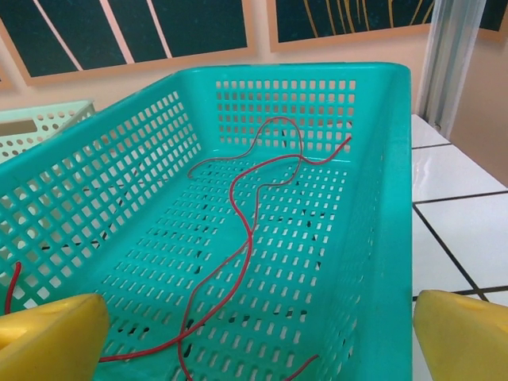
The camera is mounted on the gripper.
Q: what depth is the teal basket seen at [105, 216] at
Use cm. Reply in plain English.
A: Along the camera's viewing axis, the teal basket seen at [105, 216] is 27.9 cm out.
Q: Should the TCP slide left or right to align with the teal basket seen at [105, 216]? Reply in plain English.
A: In the photo, the teal basket seen at [105, 216] is found to the left of the gripper.
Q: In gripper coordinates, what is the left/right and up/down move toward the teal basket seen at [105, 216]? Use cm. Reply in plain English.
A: To line the gripper up with the teal basket seen at [105, 216] in its own frame, it should move 13.5 cm left and 7.0 cm down.
